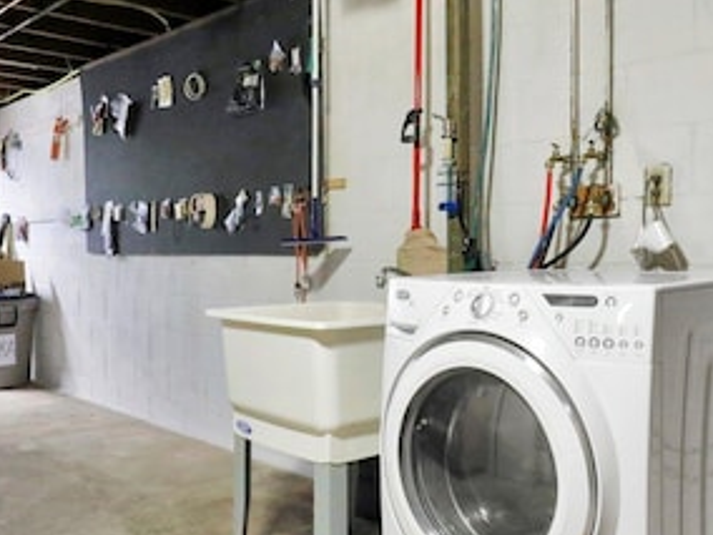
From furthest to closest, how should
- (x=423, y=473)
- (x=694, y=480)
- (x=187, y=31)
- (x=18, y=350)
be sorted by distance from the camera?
1. (x=18, y=350)
2. (x=187, y=31)
3. (x=423, y=473)
4. (x=694, y=480)

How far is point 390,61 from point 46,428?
2892mm

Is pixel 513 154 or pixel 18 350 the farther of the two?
pixel 18 350

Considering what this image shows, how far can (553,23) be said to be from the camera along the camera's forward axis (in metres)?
2.24

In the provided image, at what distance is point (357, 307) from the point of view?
2468 mm

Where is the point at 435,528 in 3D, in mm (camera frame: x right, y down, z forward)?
(177, 563, 1551)

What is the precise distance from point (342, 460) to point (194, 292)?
2209 mm

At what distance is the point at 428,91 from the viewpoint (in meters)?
2.63

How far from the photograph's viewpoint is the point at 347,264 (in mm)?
3011

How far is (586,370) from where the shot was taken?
4.14 ft

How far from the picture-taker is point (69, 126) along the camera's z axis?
5050 mm

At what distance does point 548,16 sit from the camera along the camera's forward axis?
2.26 meters

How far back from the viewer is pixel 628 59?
2.06 metres

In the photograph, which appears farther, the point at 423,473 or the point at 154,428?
the point at 154,428

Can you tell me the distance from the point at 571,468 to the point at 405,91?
181cm

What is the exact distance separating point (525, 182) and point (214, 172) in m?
1.84

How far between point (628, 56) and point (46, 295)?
183 inches

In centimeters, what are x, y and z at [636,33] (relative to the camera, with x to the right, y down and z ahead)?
(83, -69, 204)

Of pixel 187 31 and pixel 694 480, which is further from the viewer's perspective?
pixel 187 31

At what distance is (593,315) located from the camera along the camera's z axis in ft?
4.14

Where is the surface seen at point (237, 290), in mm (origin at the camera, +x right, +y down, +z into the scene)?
(-568, 107, 3568)

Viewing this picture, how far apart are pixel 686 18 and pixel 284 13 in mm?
1879

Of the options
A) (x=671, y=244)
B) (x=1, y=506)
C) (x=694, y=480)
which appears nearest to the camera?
(x=694, y=480)
